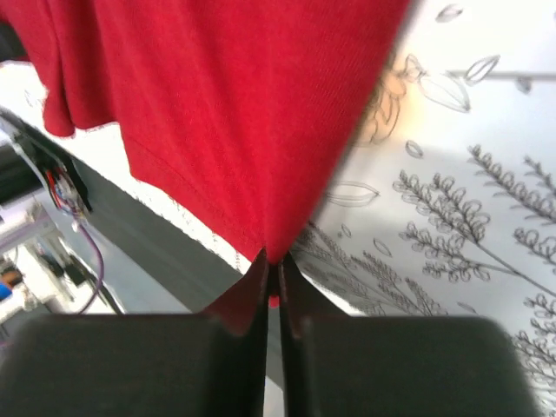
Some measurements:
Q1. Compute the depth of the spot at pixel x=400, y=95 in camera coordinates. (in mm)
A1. 78 millimeters

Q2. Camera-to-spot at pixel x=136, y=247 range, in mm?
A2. 325 millimeters

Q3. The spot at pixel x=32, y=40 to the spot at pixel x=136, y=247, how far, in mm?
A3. 189 millimeters

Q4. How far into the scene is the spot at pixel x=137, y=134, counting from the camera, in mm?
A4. 168 millimeters

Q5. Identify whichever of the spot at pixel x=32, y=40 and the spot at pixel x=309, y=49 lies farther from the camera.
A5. The spot at pixel x=32, y=40

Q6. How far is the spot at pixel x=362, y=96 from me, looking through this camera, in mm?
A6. 81 millimeters

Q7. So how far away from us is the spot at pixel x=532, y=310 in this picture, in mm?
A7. 85 millimeters

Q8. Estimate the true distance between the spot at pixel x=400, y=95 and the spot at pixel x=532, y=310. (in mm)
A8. 64 millimeters

